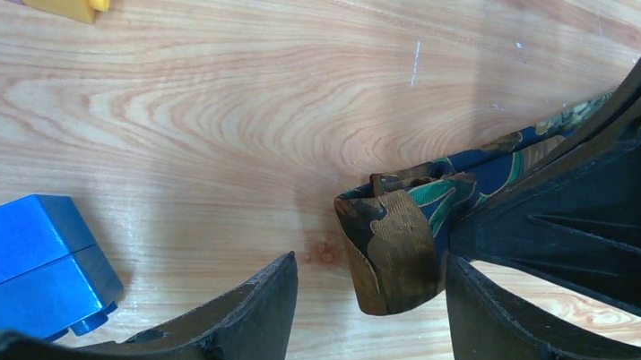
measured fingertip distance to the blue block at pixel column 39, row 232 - 103 millimeters
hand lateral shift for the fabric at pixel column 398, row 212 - right 10 millimeters
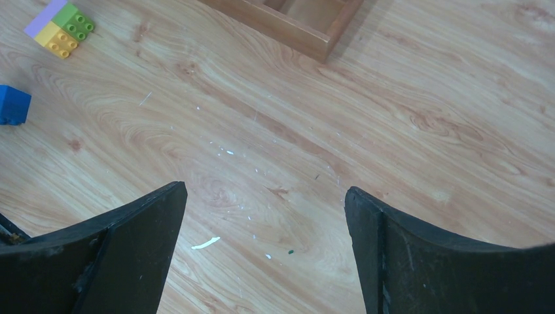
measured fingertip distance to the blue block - 383 millimeters
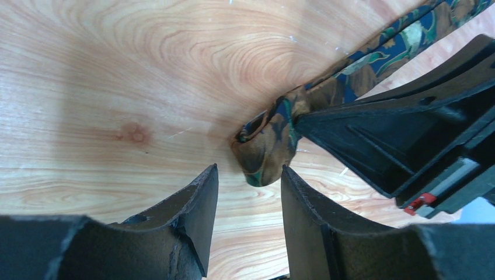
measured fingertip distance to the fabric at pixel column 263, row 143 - 19 millimeters
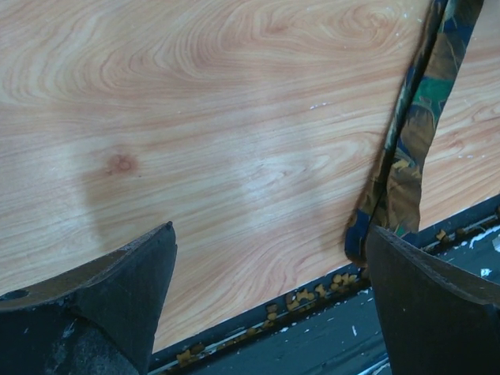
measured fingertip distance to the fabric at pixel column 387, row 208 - 129 millimeters
